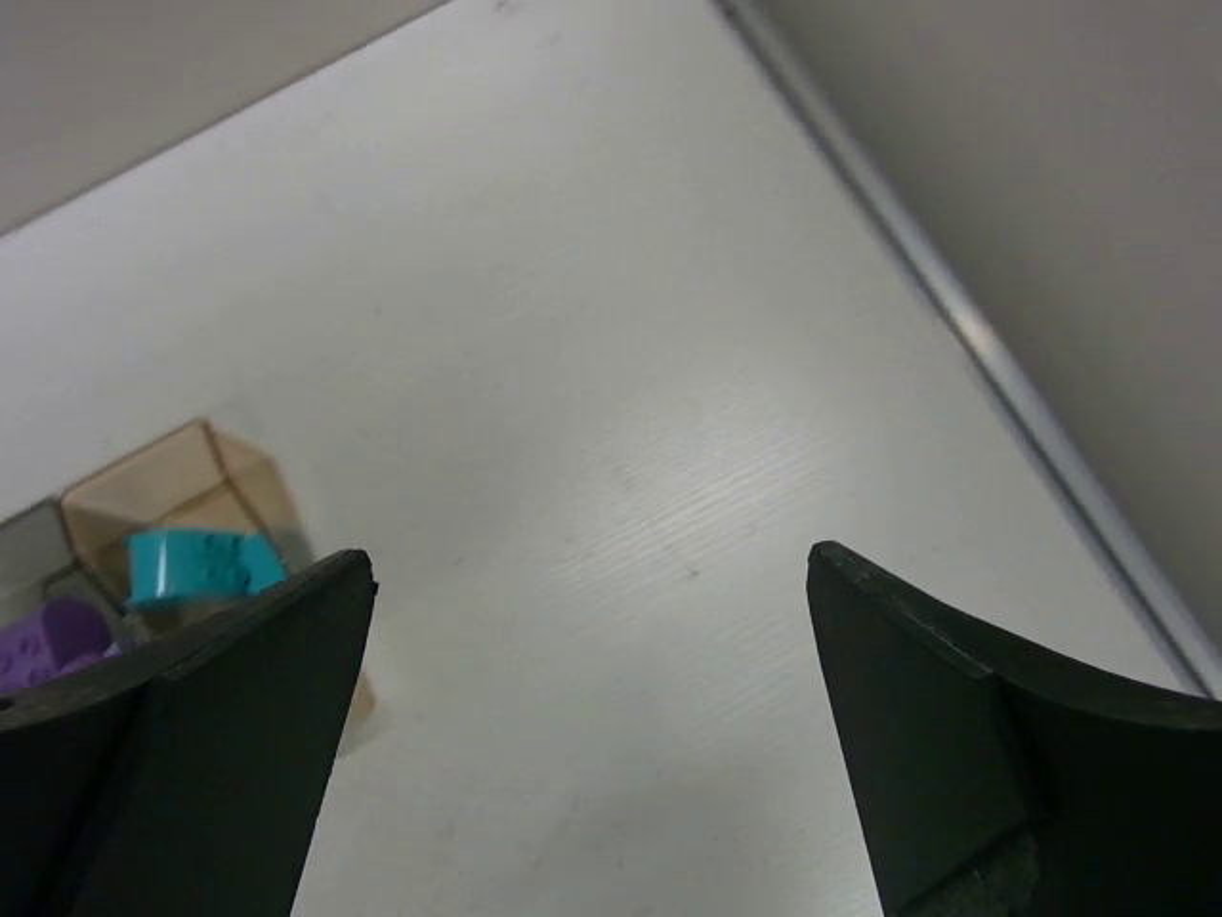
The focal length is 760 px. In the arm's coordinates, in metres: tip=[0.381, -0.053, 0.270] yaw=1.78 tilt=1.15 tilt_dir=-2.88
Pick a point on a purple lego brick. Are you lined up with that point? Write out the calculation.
Purple lego brick: pixel (62, 639)
Going straight down, the gripper lands at: (657, 632)
Offset right in the image ≈ -0.294 m
Offset up in the image ≈ -0.003 m
Image right, in the arm's axes = (cos(yaw), sin(yaw)) = (cos(1.78), sin(1.78)) = (-0.208, 0.978)
Image up, in the arm's axes = (-sin(yaw), cos(yaw)) = (-0.978, -0.208)
Move = offset right · image right + offset up · image up = -0.294 · (-0.208, 0.978) + (-0.003) · (-0.978, -0.208) = (0.064, -0.287) m
Goal = tip + move = (0.381, -0.053) + (0.064, -0.287) = (0.445, -0.340) m
Length of the move = √(0.064² + (-0.287)²) = 0.294 m
Lined up (within 0.02 m)? 0.294 ≥ 0.02, so no
